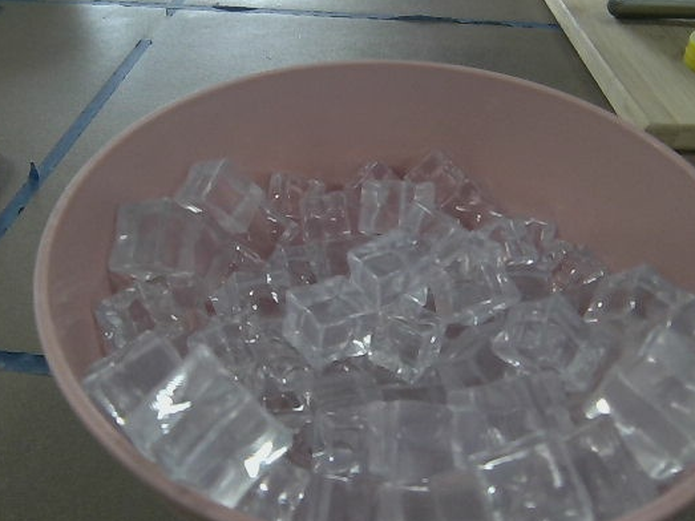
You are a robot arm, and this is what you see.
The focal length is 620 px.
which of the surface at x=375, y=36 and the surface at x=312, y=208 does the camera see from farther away The surface at x=375, y=36
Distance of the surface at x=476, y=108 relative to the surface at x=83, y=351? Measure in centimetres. 17.5 cm
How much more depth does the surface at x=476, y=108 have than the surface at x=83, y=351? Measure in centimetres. 8.8 cm
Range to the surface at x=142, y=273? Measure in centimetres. 20.3 cm
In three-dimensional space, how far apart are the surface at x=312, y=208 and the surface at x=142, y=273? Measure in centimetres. 7.5 cm
